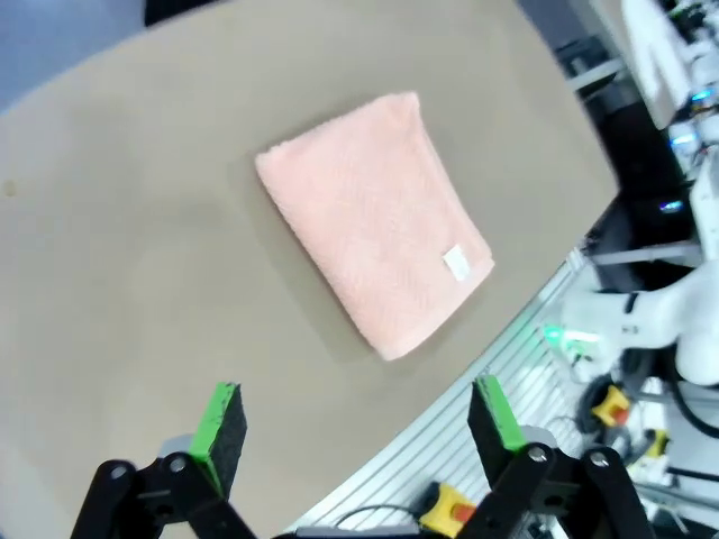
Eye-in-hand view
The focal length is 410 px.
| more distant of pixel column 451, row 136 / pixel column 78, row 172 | pixel column 451, row 136 |
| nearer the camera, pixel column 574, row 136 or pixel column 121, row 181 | pixel column 121, row 181 |
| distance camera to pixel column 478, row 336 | 554 millimetres |
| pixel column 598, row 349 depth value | 764 millimetres |
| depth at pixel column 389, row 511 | 630 millimetres |
